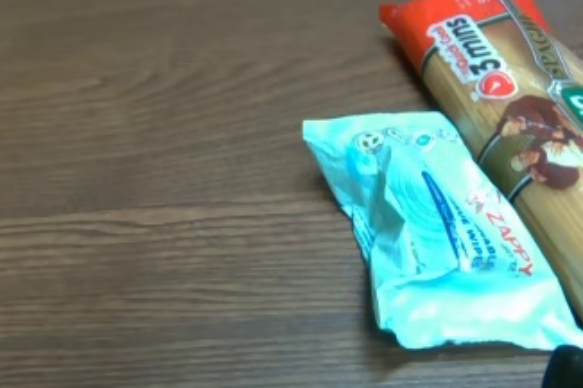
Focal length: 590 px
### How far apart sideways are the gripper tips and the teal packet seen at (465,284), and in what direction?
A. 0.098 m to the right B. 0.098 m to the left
A

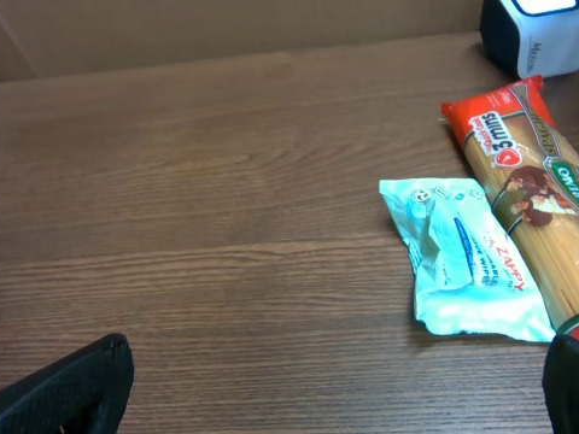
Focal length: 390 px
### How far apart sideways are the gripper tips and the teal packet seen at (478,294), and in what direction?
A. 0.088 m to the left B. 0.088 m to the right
B

